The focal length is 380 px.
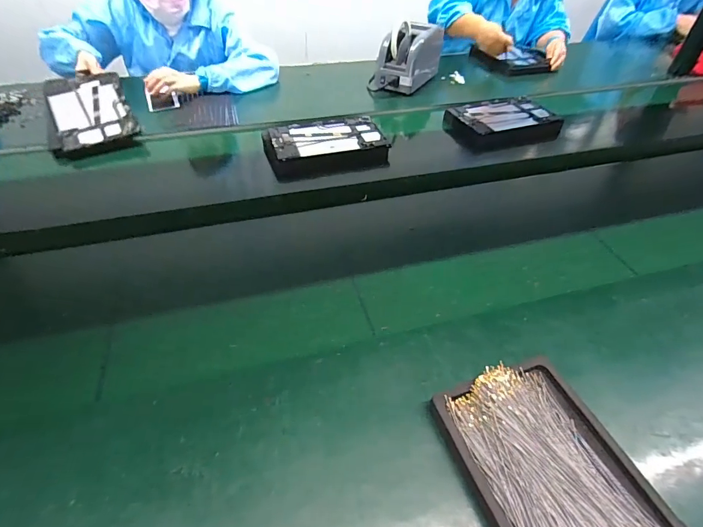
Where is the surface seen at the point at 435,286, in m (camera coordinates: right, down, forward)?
(0.126, 0.034, 0.576)

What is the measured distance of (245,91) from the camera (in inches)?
39.66

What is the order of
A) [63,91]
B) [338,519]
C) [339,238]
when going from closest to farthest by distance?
[338,519]
[339,238]
[63,91]

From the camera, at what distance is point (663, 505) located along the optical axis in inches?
13.77

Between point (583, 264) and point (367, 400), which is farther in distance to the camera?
point (583, 264)

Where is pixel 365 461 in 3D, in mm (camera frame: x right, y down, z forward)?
(15, 201, 390)

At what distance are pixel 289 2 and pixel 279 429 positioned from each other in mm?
1912

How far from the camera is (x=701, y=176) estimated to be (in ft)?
5.880

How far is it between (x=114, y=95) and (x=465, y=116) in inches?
31.52

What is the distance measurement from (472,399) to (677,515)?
202 millimetres

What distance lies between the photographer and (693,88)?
1203 mm

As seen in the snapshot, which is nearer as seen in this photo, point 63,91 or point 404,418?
point 404,418

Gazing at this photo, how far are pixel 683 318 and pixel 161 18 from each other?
1.280m

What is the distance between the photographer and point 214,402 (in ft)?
1.419

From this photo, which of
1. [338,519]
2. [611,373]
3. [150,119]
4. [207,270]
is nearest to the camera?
[338,519]

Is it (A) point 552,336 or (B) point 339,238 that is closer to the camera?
(A) point 552,336

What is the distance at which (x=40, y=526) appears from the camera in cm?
34.3

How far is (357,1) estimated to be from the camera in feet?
5.904

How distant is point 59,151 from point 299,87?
0.642 m

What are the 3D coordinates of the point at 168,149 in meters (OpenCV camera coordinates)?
(-0.532, -0.331, 1.118)

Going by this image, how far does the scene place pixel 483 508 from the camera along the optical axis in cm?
35.2

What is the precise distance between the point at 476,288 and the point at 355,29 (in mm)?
1785

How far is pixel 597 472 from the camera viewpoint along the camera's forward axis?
372 millimetres
